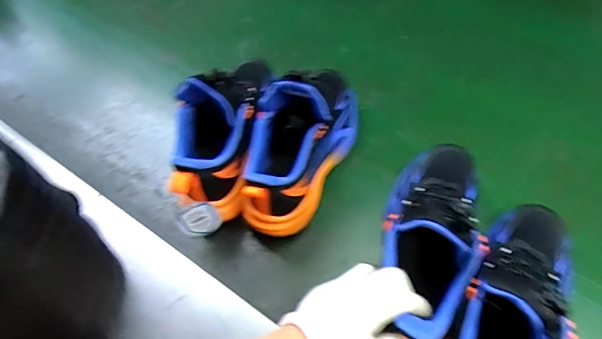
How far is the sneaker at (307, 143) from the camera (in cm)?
48.8
